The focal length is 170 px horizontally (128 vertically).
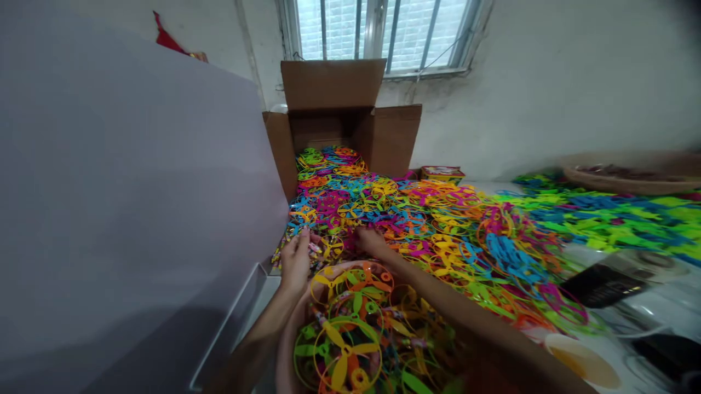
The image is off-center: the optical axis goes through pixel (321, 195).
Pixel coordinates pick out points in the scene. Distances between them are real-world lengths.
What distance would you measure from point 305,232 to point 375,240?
0.186 meters

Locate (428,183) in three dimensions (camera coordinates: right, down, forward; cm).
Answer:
(42.8, -6.3, 69.1)

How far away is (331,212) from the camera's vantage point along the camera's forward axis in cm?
67.2

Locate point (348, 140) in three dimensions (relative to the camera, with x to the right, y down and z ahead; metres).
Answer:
(0.155, -0.427, 1.004)

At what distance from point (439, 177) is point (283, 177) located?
0.885m

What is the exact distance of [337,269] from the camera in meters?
0.395

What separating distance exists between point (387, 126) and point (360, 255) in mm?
620

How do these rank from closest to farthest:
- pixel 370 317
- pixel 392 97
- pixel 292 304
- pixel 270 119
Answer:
1. pixel 292 304
2. pixel 370 317
3. pixel 270 119
4. pixel 392 97

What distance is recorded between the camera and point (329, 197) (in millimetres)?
710

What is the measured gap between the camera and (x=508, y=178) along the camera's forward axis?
1.108 meters

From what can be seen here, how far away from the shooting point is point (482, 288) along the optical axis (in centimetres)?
40.0

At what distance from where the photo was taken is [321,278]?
36.6cm

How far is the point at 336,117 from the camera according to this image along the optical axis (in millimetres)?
922

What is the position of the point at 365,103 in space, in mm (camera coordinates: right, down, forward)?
(163, -452, 638)

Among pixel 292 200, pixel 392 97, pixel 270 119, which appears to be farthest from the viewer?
pixel 392 97

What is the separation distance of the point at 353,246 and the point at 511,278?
38.2cm

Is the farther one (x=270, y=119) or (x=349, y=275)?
(x=270, y=119)

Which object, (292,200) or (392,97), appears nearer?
(292,200)

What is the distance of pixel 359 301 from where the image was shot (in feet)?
1.036

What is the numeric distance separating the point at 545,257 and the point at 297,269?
0.722 m

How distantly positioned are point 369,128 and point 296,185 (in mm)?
458

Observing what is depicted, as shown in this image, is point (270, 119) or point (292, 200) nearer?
point (270, 119)

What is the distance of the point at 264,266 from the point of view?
1.564ft
